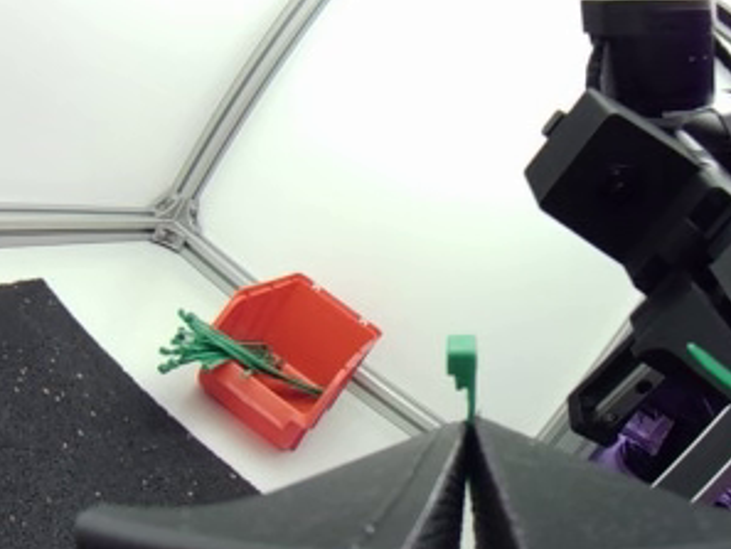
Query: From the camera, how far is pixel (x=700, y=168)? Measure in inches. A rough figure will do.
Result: About 6 in.
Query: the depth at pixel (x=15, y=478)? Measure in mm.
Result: About 324 mm.
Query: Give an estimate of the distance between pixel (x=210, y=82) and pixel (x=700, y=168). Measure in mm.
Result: About 795 mm.
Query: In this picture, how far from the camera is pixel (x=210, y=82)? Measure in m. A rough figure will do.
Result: About 0.82 m.
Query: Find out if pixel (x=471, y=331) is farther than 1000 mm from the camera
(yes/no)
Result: No.
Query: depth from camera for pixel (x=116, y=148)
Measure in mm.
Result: About 731 mm.
